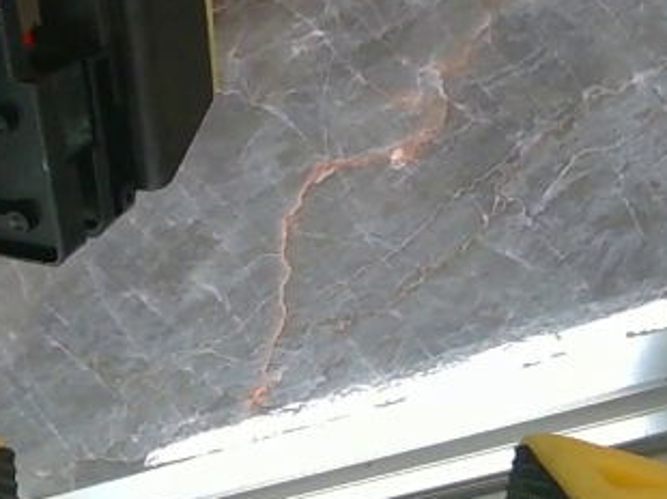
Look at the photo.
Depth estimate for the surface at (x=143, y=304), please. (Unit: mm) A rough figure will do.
297
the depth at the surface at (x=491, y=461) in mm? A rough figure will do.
281
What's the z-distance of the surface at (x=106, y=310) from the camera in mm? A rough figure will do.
301
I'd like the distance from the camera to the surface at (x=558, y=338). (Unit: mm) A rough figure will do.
267
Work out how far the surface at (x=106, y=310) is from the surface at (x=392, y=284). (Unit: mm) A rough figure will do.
105
